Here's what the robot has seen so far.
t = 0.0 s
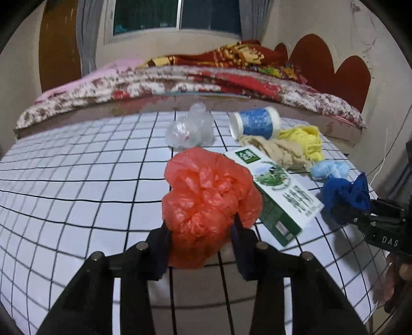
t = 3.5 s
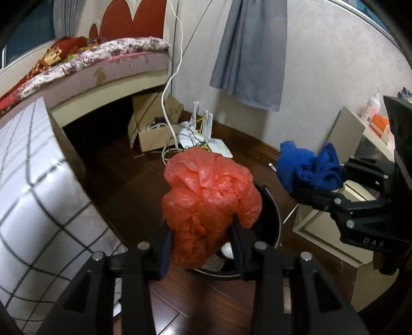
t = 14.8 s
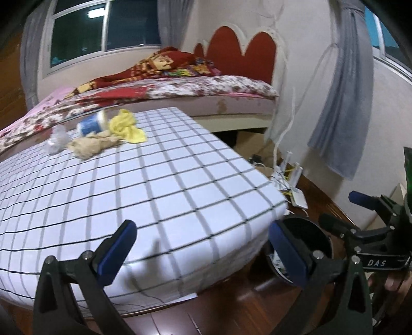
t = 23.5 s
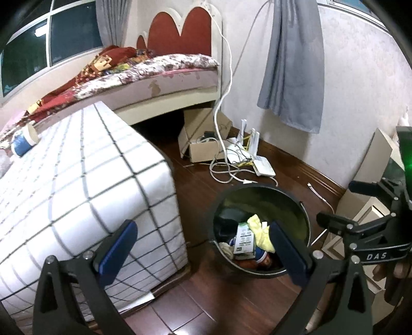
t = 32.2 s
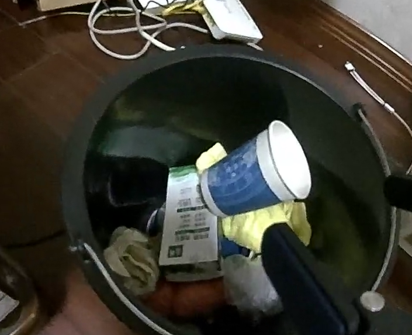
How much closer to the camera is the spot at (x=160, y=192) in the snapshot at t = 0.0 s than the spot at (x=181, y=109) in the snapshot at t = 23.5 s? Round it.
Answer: 75 centimeters
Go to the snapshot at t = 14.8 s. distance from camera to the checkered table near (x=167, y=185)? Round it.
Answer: approximately 22 centimeters
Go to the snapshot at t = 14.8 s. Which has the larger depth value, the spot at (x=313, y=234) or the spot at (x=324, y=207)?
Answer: the spot at (x=324, y=207)
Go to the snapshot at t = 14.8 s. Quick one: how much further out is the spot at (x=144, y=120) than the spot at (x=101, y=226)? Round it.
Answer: approximately 28 centimeters
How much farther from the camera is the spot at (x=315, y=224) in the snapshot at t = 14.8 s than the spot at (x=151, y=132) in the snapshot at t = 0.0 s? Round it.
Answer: 9 centimeters
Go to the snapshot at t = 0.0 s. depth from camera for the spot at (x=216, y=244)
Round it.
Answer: approximately 10 centimeters
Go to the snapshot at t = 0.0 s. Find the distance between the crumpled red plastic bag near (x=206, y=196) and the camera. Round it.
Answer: approximately 10 centimeters
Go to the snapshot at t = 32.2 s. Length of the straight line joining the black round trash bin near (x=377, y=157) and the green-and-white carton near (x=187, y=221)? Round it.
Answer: approximately 18 centimeters
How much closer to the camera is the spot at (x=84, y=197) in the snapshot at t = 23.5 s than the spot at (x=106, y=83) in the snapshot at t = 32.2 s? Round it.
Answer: 14 centimeters
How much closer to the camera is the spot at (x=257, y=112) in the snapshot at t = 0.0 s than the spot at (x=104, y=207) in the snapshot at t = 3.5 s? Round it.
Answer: 26 centimeters
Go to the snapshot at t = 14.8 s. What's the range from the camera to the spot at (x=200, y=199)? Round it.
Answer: approximately 20 centimeters
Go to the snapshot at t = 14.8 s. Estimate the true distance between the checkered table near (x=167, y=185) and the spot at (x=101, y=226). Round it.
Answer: approximately 11 centimeters
